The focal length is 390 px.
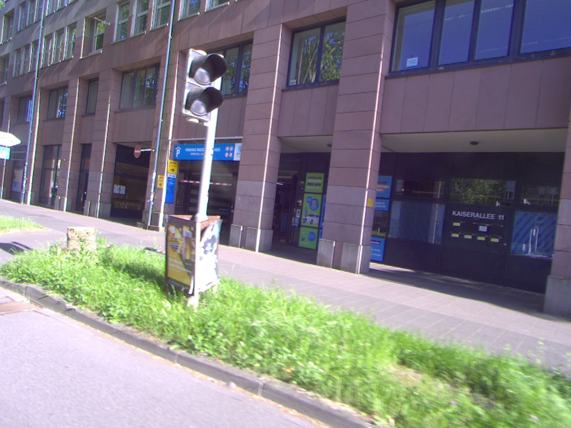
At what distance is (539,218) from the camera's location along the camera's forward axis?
1022cm

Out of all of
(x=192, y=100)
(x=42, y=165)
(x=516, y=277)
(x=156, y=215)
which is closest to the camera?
(x=192, y=100)

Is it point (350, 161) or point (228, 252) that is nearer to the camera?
point (350, 161)

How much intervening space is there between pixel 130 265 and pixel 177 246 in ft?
7.31

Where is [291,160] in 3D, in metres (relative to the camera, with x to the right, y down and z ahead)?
(0.26, -2.11, 15.97)

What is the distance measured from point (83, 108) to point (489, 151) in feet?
69.9

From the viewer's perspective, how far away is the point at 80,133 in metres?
22.5

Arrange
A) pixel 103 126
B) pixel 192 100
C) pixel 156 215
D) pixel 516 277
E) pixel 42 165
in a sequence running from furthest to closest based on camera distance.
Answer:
pixel 42 165
pixel 103 126
pixel 156 215
pixel 516 277
pixel 192 100

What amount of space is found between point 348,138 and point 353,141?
186mm

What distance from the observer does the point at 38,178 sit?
2618 centimetres

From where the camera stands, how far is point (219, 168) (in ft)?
61.6

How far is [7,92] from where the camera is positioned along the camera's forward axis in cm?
3003

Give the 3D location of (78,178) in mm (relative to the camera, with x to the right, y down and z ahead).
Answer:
(-11795, -1917, 22688)

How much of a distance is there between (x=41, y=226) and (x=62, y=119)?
43.2ft

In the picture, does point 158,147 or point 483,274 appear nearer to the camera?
point 483,274

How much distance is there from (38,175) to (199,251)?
86.9 feet

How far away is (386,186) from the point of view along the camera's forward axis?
43.1 feet

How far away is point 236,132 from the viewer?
14261mm

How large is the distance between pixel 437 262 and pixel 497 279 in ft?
5.75

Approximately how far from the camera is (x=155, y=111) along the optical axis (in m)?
17.8

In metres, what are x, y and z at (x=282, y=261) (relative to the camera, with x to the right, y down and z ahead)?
(-0.06, 1.34, 11.23)

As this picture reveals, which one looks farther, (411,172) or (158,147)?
(158,147)

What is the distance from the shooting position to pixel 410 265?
487 inches
